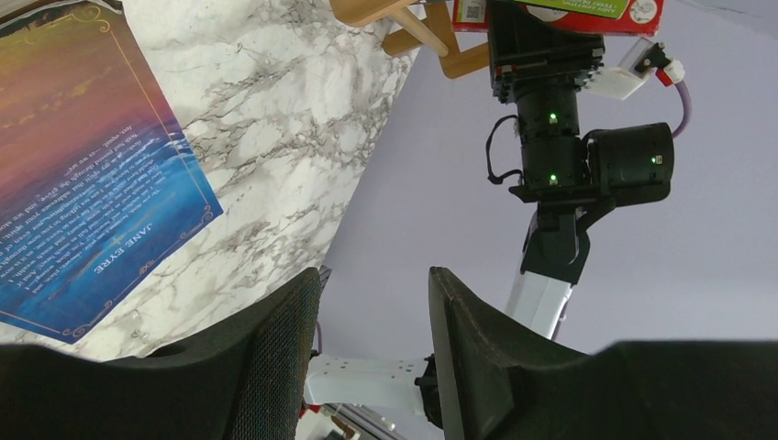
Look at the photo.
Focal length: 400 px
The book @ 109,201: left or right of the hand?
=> Left.
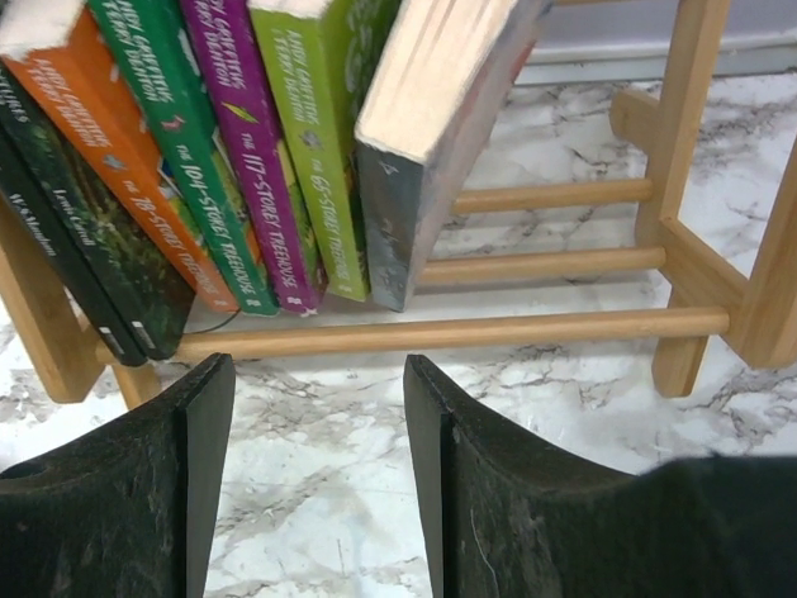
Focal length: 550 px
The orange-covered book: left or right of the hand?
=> Left.
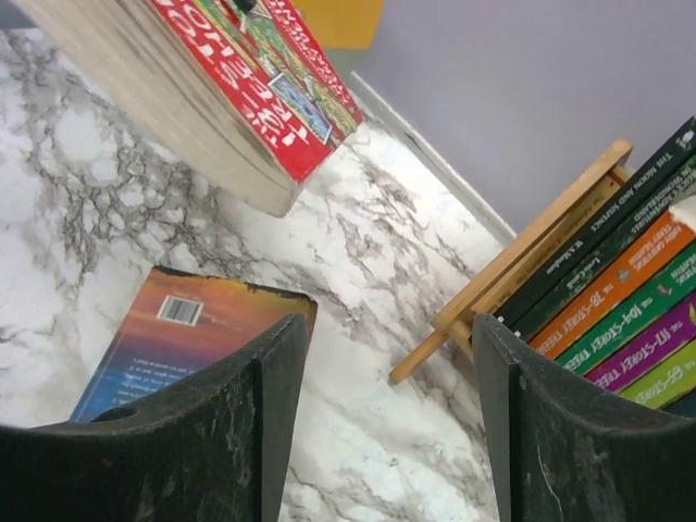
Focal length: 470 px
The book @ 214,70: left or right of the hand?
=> Left.
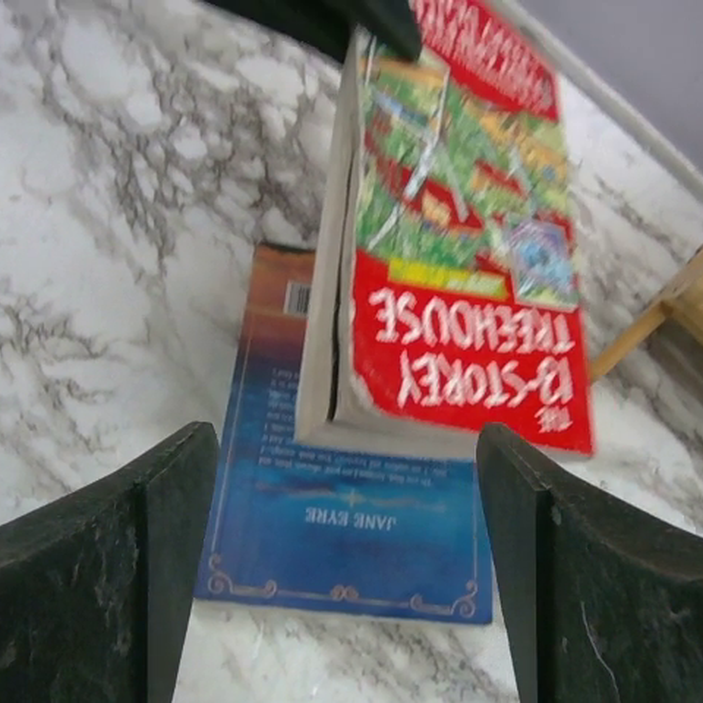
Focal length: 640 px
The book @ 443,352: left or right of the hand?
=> Right.
